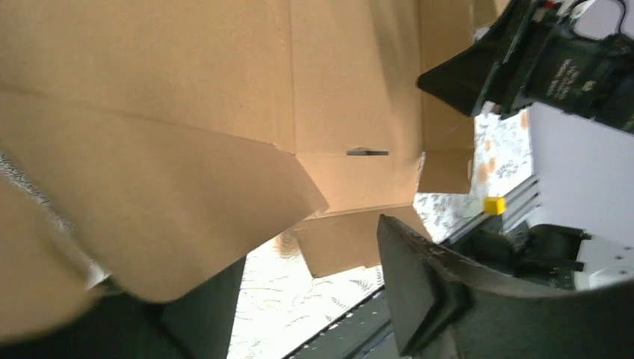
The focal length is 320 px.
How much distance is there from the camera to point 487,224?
1.822 ft

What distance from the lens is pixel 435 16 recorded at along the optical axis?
0.368m

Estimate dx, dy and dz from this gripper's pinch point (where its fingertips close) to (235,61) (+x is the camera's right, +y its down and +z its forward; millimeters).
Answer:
(-61, -111, 95)

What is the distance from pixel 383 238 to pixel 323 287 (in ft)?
0.733

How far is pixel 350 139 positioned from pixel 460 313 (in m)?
0.268

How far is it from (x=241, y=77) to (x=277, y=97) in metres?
0.037

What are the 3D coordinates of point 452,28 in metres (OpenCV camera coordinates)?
(0.153, -0.177, 0.363)

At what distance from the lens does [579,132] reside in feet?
2.120

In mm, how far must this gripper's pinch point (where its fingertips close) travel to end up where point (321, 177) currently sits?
161

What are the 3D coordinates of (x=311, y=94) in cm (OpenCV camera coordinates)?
(-0.7, -8.1, 29.5)

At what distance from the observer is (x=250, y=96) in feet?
0.835

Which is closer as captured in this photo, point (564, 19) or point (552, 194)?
point (564, 19)

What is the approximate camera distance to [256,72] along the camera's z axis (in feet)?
0.847

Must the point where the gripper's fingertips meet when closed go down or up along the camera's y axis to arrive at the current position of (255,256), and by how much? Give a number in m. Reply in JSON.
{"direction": "down", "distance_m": 0.048}

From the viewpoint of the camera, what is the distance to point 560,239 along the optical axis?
1.436ft

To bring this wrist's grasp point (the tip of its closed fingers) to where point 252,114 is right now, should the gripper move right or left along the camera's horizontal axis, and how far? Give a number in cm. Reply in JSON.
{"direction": "left", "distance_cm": 5.1}

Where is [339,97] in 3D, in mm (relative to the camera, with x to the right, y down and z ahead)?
(21, -83, 314)

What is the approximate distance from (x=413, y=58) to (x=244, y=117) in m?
0.233

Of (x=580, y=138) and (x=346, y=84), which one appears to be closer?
(x=346, y=84)

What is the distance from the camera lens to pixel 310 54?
0.963 ft

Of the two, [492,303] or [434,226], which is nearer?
[492,303]

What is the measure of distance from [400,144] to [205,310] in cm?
31.4

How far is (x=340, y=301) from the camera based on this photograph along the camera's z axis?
0.361 m

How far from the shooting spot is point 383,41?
34.6cm

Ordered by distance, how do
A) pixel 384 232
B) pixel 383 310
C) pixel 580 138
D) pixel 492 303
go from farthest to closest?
1. pixel 580 138
2. pixel 383 310
3. pixel 384 232
4. pixel 492 303

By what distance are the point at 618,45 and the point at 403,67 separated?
7.22 inches

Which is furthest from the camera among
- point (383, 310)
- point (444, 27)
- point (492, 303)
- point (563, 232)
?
point (563, 232)
